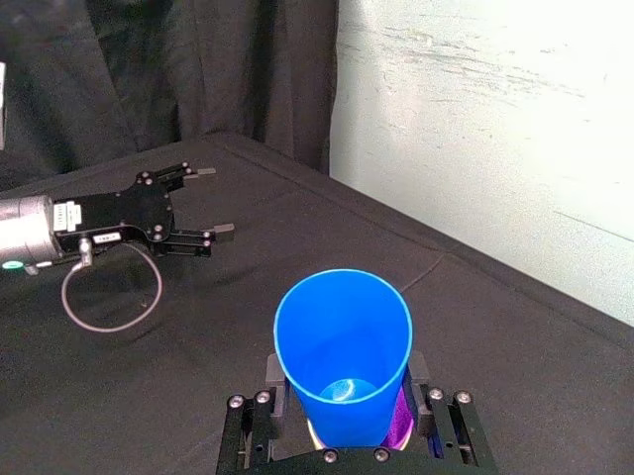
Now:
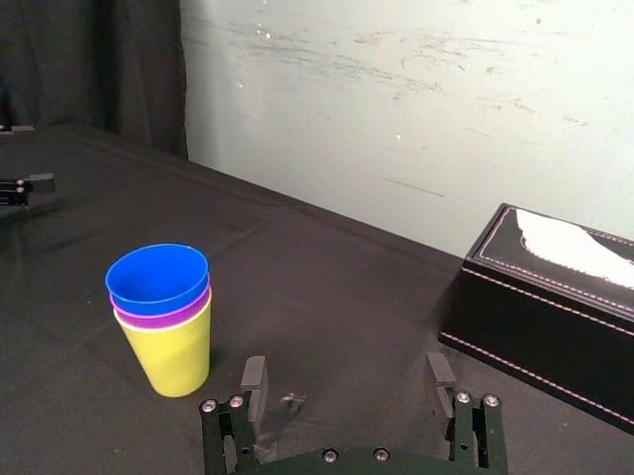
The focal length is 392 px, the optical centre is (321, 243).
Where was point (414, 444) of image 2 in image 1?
out of view
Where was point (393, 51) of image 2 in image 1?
[594, 65]
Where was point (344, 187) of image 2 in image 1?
[498, 213]
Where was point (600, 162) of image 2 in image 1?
out of view
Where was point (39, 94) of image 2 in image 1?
[201, 106]
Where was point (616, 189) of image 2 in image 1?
out of view
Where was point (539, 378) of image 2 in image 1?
out of view
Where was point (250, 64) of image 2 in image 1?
[403, 72]
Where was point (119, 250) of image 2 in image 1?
[281, 293]
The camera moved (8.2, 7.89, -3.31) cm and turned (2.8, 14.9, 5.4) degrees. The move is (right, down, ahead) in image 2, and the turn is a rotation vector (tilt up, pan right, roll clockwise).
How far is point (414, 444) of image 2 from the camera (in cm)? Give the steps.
In image 1: out of view, so can't triangulate
Estimated depth ≈ 27.6 cm
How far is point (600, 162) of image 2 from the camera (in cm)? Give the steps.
In image 1: out of view, so can't triangulate
Estimated depth ≈ 56.2 cm
